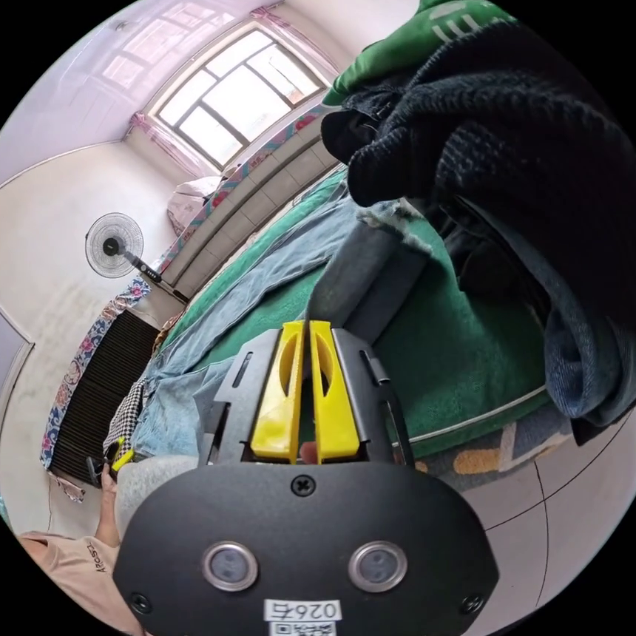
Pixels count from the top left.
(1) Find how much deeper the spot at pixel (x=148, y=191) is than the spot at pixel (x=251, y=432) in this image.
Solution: 217 cm
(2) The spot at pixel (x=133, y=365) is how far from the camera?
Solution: 127 cm
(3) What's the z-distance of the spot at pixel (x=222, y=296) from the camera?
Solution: 66 cm
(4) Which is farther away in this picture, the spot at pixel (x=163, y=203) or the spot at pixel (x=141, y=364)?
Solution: the spot at pixel (x=163, y=203)
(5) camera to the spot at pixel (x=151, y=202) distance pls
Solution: 227 cm
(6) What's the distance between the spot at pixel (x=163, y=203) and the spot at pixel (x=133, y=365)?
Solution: 267 cm
